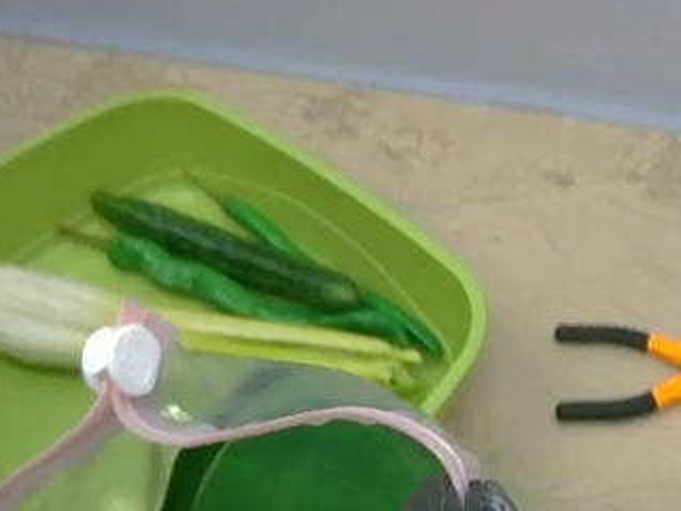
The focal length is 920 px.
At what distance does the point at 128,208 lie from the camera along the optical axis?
681mm

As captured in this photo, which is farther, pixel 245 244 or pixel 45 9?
pixel 45 9

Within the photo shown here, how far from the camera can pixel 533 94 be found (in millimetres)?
742

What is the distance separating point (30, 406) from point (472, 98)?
405mm

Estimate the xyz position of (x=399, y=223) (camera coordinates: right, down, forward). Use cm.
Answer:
(3.8, -2.0, 56.9)

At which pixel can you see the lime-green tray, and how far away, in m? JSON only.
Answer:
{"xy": [285, 162], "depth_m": 0.633}

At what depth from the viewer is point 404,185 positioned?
699mm

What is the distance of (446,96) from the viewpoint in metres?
0.762

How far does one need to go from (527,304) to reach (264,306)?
174 millimetres

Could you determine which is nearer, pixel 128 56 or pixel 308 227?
pixel 308 227

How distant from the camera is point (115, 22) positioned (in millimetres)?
866

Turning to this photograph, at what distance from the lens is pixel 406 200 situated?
690 millimetres

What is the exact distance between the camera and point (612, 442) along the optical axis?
53.2cm

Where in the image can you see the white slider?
(124, 359)

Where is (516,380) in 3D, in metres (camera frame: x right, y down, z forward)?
(0.111, 0.079, 0.570)

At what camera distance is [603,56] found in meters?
0.698

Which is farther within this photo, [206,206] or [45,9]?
[45,9]

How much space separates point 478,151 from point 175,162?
22.8 cm

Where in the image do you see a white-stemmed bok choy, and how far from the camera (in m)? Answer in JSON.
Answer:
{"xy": [39, 312], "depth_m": 0.610}

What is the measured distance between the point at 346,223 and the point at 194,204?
0.143 m
